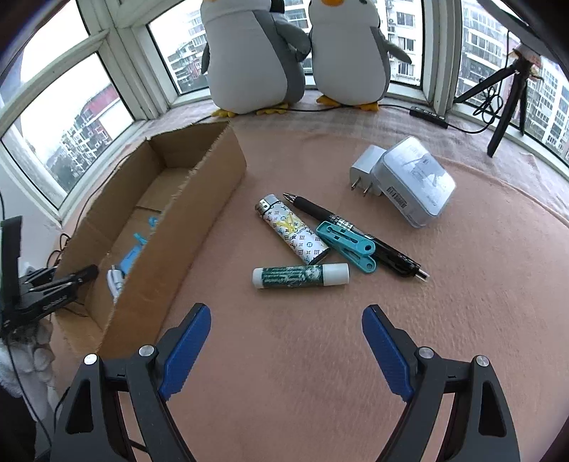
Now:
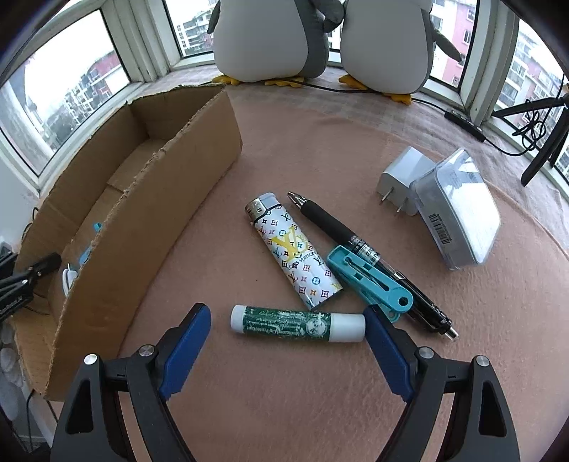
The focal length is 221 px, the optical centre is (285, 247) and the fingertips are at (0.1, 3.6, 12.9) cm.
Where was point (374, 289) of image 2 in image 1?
[347, 243]
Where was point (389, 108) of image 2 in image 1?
[359, 118]
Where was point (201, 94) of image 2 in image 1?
[211, 128]
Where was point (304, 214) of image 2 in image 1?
[295, 206]
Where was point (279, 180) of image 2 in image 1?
[279, 185]
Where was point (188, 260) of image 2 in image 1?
[218, 247]
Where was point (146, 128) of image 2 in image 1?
[164, 159]
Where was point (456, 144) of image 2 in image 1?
[419, 135]
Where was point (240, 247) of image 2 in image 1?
[255, 233]
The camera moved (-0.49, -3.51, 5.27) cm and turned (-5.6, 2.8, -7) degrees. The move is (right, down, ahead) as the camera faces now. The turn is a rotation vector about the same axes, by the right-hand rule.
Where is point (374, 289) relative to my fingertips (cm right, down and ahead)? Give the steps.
In image 1: (347, 243)
Lens distortion: small
Corrected for the turn = (347, 243) rotated by (5.6, -2.8, 7) degrees = (337, 228)
Parallax in y = 228 - 289 = -61 px
Pixels from centre = 228 - 247 = -19 px
Depth = (focal length × move down - pixels from centre × move ahead) / parallax = (221 × (-3.51) - (-19) × 5.27) / (-61) = (-775.71 - (-100.13)) / (-61) = -675.58 / (-61) = 11.1 cm
Right of the camera ≈ 4.8 cm
Down from the camera ≈ 2.3 cm
Offset = (right, down, depth) - fingertips = (4.8, 2.3, 11.1) - (0.1, 3.6, 12.9) = (4.7, -1.3, -1.8) cm
If I closed now, would that point be between the fingertips? maybe
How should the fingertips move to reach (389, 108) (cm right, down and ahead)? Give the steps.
In image 1: (359, 118)
Lens distortion: too large to triangulate
Depth by eye ≈ 21.0 cm
Right of the camera ≈ 12.8 cm
Down from the camera ≈ -17.1 cm
Offset = (right, down, depth) - fingertips = (12.8, -17.1, 21.0) - (0.1, 3.6, 12.9) = (12.7, -20.7, 8.1) cm
If I closed now, would that point be between the fingertips? no
